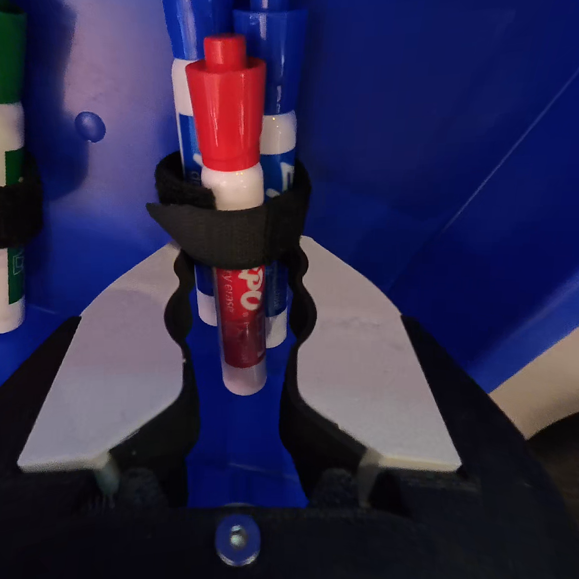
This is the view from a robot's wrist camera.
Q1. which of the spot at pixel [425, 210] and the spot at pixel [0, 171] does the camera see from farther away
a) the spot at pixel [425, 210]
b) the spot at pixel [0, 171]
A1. a)

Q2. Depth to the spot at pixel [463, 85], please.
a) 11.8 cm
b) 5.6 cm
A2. a)

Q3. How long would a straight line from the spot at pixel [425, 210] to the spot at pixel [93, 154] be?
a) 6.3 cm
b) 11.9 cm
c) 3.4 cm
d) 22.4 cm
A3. b)

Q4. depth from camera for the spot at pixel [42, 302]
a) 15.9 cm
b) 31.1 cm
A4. a)

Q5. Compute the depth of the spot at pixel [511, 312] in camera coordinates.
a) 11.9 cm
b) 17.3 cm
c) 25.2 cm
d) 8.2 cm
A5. a)

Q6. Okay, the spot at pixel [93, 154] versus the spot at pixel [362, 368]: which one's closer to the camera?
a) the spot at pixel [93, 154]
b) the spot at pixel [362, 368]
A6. b)

